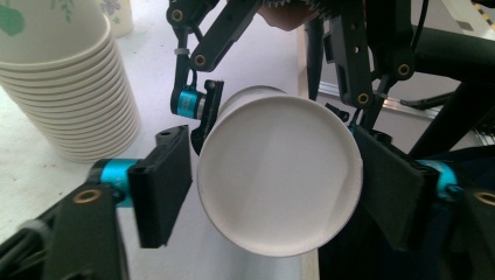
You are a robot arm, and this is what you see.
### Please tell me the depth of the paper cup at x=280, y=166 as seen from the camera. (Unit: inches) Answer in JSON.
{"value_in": 3.0}

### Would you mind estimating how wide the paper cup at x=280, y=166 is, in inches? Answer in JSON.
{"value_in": 2.0}

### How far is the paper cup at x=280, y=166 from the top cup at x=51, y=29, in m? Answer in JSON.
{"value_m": 0.136}

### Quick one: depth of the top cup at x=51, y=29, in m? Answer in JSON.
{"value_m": 0.127}

